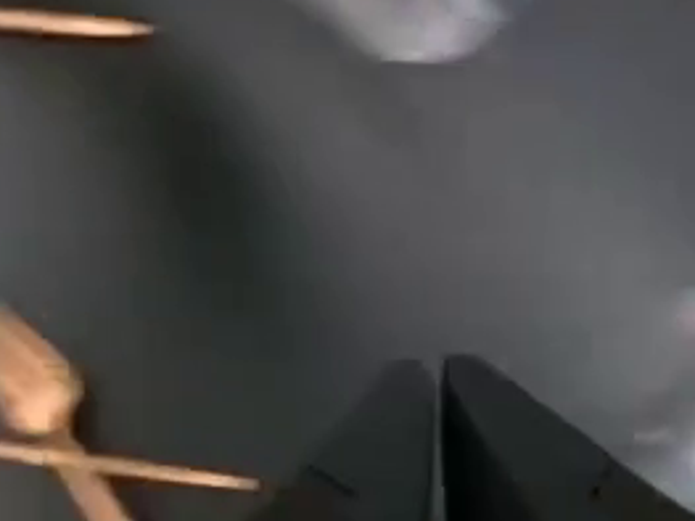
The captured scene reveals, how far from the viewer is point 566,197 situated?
0.999 ft

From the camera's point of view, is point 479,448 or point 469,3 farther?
point 469,3

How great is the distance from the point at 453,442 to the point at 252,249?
10.42 inches

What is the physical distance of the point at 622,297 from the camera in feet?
0.94

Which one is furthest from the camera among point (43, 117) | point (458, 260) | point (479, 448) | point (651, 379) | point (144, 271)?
point (43, 117)

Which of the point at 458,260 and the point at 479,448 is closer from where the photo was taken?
the point at 479,448

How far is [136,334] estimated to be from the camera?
35.7cm

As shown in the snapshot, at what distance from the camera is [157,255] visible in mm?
365

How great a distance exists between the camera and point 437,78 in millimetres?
341

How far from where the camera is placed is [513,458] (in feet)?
0.25

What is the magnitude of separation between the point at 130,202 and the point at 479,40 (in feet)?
0.54

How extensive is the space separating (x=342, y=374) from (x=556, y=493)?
9.76 inches

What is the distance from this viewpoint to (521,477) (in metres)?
0.07

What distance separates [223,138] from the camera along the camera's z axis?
0.37 meters

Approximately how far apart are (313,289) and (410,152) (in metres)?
0.07

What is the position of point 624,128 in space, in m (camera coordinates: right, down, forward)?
(0.098, -0.047, 0.304)

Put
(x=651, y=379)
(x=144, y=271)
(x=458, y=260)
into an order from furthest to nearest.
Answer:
(x=144, y=271) → (x=458, y=260) → (x=651, y=379)

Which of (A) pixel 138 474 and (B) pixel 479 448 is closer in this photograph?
(B) pixel 479 448

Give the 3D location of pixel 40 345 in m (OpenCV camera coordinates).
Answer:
(-0.133, 0.037, 0.374)

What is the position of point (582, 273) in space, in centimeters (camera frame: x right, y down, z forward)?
(8.0, 0.4, 29.4)

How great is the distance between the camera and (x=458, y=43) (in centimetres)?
33.9

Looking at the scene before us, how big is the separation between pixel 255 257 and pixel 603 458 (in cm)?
27.6

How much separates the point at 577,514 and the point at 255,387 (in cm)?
26.8
